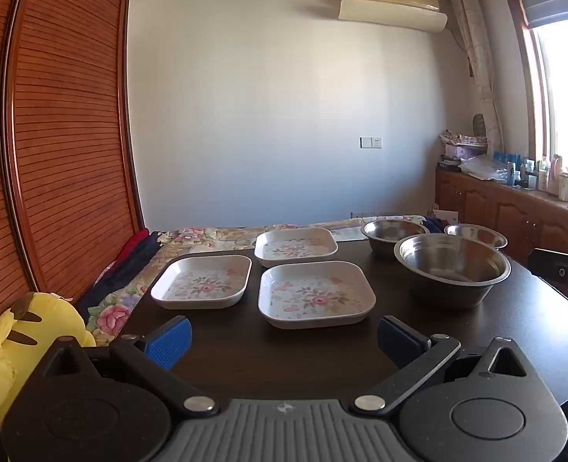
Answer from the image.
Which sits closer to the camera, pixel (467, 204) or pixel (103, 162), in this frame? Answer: pixel (103, 162)
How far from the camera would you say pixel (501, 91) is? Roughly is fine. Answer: 1.5 metres
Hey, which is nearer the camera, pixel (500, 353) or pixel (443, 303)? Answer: pixel (500, 353)
